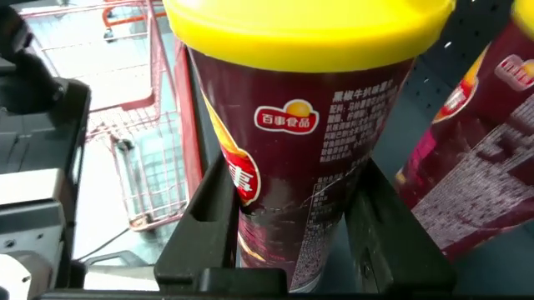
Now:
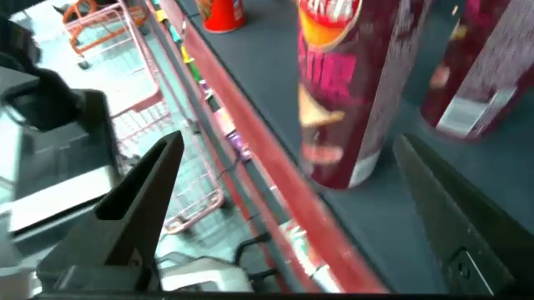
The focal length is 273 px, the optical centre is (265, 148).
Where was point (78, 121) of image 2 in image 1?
[49, 112]
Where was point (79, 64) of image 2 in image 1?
[105, 36]
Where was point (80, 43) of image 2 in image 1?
[112, 16]
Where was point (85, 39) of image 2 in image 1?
[120, 13]
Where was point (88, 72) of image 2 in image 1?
[109, 46]
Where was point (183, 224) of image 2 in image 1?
[148, 224]
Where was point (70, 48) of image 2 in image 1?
[101, 19]
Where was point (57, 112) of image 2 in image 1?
[30, 99]
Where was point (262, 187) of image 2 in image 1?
hidden
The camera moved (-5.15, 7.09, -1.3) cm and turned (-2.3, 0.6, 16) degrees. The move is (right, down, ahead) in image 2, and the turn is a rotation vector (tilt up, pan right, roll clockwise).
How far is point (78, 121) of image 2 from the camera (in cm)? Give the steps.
In image 1: (49, 112)
Lens distortion: small
Without the rotation = (49, 112) rotated by (2.3, -0.6, -16) degrees = (41, 163)
Shift in y = 163 - 121 = 42 px
Pixels from centre = 163 - 148 = 15 px
Depth = (focal length × move down - pixels from centre × move ahead) / shift = (273 × 7.09 - 15 × (-1.3)) / 42 = (1935.57 - (-19.5)) / 42 = 1955.07 / 42 = 46.5 cm
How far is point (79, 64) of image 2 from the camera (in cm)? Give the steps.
In image 1: (105, 36)
Lens distortion: small
Without the rotation = (105, 36) rotated by (2.3, -0.6, -16) degrees = (72, 73)
Shift in y = 73 - 64 = 9 px, too small to triangulate
Depth ≈ 208.6 cm
